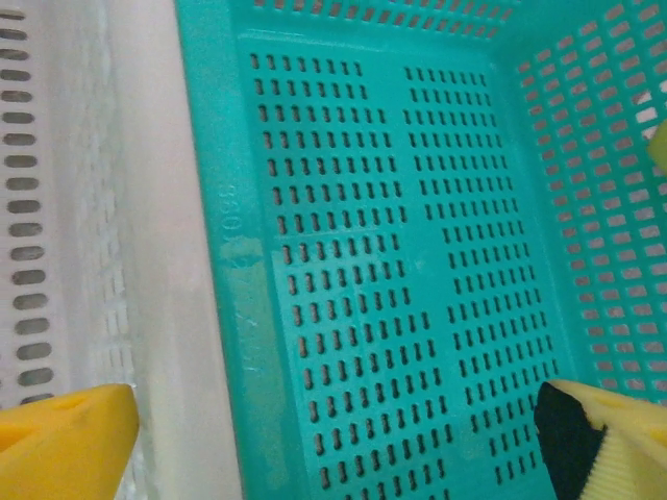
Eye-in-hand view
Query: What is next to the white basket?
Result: A green plastic basket
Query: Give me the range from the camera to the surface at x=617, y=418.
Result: Roughly 0.070 meters from the viewpoint.
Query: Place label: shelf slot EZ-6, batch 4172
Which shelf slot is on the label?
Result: Slot EZ-6
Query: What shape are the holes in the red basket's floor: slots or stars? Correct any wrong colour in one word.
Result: Green
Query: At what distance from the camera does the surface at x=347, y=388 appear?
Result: Maybe 0.199 meters.
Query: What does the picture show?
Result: An empty-floored green plastic basket with slotted holes sits beside a white one, with yellow gripper fingers at the lower edges.
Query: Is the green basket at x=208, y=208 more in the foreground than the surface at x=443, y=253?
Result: yes
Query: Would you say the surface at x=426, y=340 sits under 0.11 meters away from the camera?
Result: no
